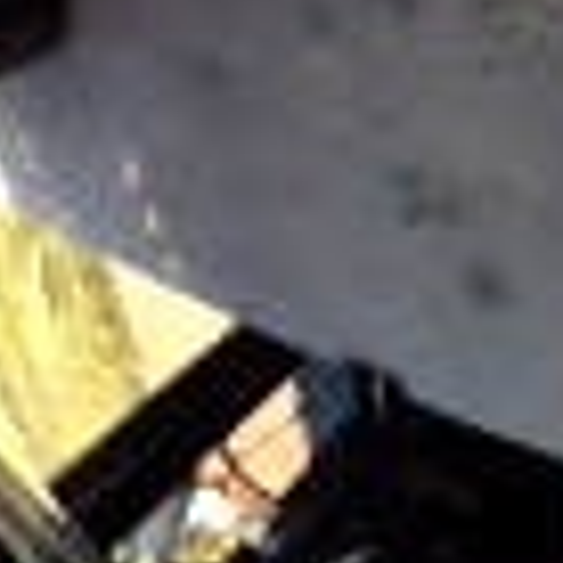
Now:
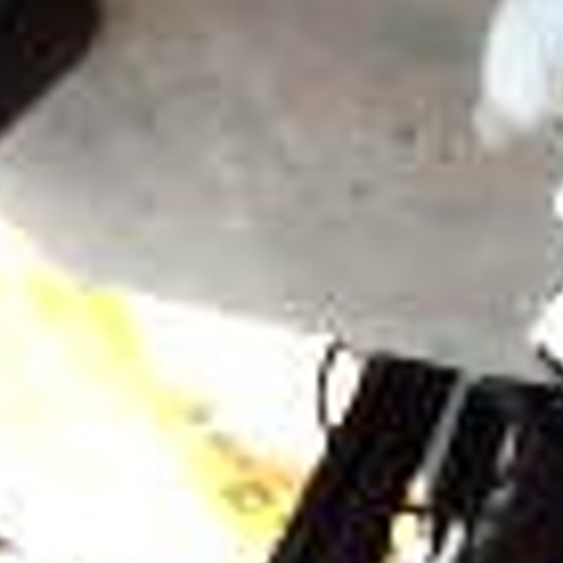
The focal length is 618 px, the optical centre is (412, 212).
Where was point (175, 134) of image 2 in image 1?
[103, 109]
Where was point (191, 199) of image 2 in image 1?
[109, 159]
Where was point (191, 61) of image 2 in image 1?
[113, 61]
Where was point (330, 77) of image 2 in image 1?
[176, 84]
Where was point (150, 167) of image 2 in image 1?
[89, 130]
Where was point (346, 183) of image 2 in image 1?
[186, 159]
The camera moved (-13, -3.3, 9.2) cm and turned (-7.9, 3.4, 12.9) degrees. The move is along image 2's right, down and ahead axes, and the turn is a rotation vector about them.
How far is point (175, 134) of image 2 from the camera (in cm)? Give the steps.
Same point in image 1: (103, 109)
Lens distortion: too large to triangulate
Estimated depth ≈ 24.2 cm
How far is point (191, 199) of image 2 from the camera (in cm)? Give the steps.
Same point in image 1: (109, 159)
Lens distortion: too large to triangulate
Estimated depth ≈ 27.2 cm
